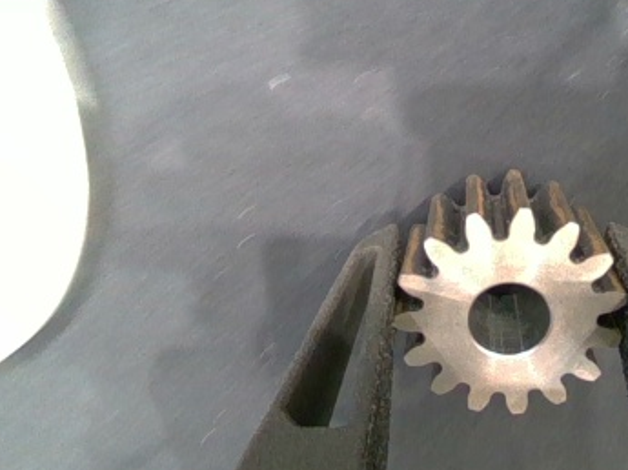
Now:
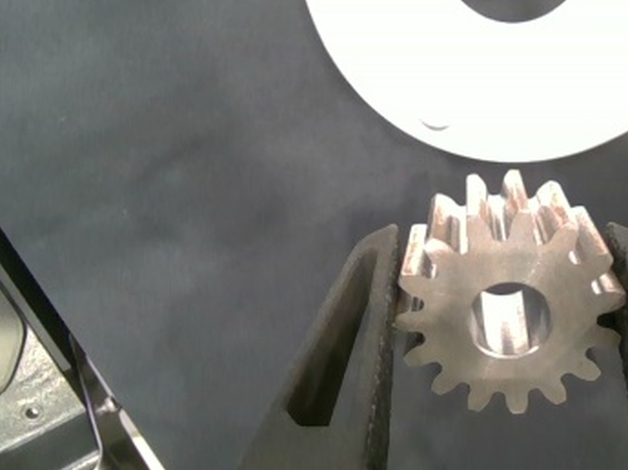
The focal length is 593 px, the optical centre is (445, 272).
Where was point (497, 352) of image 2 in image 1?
moved
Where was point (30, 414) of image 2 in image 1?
out of view
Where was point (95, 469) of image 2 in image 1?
out of view
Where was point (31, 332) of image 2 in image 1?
out of view
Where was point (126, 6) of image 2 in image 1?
out of view
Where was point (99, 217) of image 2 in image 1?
out of view
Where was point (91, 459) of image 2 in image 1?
out of view
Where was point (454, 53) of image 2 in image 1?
out of view
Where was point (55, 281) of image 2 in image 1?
out of view
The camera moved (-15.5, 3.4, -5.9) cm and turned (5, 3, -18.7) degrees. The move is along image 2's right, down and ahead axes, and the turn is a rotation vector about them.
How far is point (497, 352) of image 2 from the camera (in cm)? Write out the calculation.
Same point in image 1: it moved, so can't triangulate
Depth by eye ~ 11.2 cm
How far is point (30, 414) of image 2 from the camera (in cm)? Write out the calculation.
Same point in image 1: out of view, so can't triangulate
Depth by eye ~ 33.1 cm
